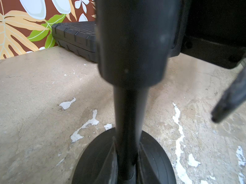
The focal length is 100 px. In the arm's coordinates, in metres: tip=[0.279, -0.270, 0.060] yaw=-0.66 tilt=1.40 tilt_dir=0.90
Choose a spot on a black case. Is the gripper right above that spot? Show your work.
Black case: at (75, 37)
Spot straight below the gripper: (126, 171)
Offset right in the image ~ -0.165 m
Offset up in the image ~ 0.312 m
Image right, in the arm's axes = (cos(yaw), sin(yaw)) = (cos(-0.66), sin(-0.66)) = (0.790, -0.613)
Image up, in the arm's axes = (-sin(yaw), cos(yaw)) = (0.613, 0.790)
Move = offset right * image right + offset up * image up = -0.165 * (0.790, -0.613) + 0.312 * (0.613, 0.790) = (0.061, 0.348) m
Goal = tip + move = (0.279, -0.270) + (0.061, 0.348) = (0.340, 0.078) m
Distance to move = sqrt(0.061**2 + 0.348**2) = 0.353 m
Lined up (within 0.02 m)? 0.353 >= 0.02, so no
